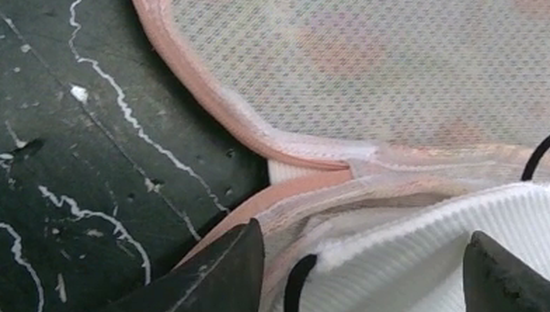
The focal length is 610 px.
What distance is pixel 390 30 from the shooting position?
198mm

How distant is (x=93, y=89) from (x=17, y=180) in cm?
3.0

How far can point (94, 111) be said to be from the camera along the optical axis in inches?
6.79

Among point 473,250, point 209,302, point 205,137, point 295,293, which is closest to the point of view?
point 209,302

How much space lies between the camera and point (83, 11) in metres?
0.172

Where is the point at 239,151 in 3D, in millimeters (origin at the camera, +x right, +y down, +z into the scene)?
(-10, -1, 183)

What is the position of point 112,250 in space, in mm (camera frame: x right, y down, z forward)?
(-43, 26, 173)

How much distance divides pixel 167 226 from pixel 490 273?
98mm

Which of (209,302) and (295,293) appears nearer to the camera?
(209,302)

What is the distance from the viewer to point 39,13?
0.169 metres

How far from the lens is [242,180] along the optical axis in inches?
7.21

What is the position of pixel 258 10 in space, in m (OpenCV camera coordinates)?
(-0.004, -0.043, 0.186)

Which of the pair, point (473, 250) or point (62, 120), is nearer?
point (473, 250)

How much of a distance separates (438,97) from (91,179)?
11.2 cm

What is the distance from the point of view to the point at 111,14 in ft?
0.572

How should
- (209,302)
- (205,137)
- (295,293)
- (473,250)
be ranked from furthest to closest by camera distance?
1. (205,137)
2. (295,293)
3. (473,250)
4. (209,302)

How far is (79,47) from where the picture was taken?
172 mm

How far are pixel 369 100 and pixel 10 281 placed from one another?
114 mm

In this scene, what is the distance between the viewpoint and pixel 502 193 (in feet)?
0.485

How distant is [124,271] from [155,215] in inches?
0.68

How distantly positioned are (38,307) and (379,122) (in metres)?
0.111

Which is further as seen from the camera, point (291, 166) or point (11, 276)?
point (291, 166)

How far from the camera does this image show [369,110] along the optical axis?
0.195 metres
